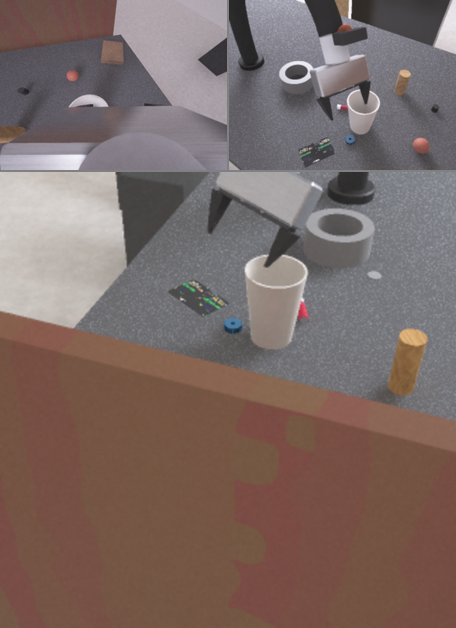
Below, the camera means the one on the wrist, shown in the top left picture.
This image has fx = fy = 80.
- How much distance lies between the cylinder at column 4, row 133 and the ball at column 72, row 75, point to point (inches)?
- I get 7.7in.
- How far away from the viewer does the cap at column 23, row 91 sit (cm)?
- About 25.3cm.
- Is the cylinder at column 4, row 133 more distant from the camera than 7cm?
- yes
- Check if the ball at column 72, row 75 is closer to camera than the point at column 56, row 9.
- yes
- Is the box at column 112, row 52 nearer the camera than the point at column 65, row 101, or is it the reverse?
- It looks like the point at column 65, row 101 is nearer.
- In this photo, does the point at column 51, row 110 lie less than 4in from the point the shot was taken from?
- no
